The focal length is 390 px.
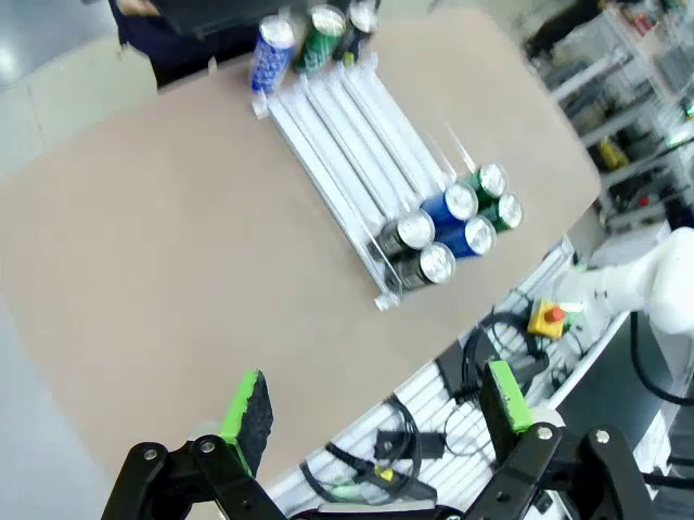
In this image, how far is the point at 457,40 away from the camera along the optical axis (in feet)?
2.51

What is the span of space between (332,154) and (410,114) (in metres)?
0.19

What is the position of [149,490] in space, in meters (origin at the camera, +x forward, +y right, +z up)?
(0.081, -0.051, -0.059)

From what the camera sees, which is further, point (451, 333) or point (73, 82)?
point (73, 82)

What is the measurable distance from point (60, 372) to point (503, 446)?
55.1 cm

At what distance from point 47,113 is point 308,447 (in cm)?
164.0

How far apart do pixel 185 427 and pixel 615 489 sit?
51.9 centimetres

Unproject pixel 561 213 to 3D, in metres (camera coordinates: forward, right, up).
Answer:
(0.764, 0.468, 0.110)

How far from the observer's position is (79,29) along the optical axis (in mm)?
1300

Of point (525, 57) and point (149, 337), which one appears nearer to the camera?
point (149, 337)

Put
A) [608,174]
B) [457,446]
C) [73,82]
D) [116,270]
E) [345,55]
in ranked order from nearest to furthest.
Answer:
[116,270] < [345,55] < [457,446] < [73,82] < [608,174]

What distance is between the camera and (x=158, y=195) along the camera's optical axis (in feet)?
1.67

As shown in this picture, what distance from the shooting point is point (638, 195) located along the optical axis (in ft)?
6.85

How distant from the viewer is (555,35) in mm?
1922

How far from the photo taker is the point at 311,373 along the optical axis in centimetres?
53.9

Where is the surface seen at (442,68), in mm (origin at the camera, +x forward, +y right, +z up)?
(728, 200, 405)

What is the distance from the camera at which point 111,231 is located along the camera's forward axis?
0.48 metres

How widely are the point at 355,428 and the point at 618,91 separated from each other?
3.80 m

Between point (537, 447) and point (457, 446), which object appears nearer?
point (537, 447)

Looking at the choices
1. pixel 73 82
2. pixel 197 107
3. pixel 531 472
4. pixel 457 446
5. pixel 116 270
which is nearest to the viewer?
pixel 531 472

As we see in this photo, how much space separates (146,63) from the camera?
1390 mm

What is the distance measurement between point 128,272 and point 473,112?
0.69 meters

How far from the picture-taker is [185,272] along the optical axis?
50.4 cm
